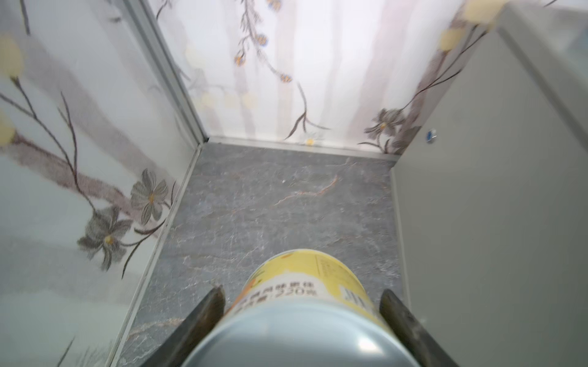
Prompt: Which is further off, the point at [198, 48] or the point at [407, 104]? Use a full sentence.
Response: Of the pair the point at [198, 48] and the point at [407, 104], the one farther out is the point at [407, 104].

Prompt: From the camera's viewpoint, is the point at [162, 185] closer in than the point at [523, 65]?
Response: No.

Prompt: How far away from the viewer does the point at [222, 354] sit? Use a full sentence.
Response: Relative to the camera, the point at [222, 354] sits at a depth of 0.066 metres.

